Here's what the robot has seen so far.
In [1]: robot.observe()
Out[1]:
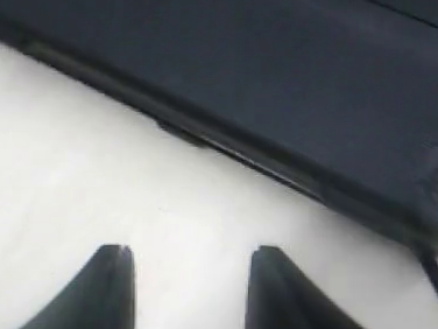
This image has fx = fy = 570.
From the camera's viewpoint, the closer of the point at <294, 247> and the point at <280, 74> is the point at <280, 74>.
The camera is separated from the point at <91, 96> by 11.9 inches.
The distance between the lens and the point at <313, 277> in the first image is 10.7 inches.
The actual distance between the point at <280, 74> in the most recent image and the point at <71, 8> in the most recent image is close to 3.8 inches.
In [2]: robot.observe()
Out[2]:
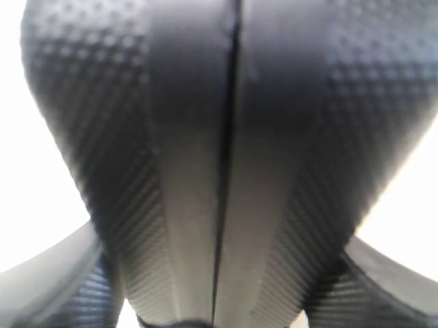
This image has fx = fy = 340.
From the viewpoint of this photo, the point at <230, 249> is 3.0 inches away.
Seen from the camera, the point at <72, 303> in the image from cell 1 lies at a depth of 3.5 inches.
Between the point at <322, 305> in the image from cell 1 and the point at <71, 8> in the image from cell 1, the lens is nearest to the point at <322, 305> in the image from cell 1.
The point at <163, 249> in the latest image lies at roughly 3.1 inches from the camera.
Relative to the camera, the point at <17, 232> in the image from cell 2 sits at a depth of 14.5 inches.
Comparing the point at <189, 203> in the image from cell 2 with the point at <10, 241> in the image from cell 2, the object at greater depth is the point at <10, 241> in the image from cell 2.
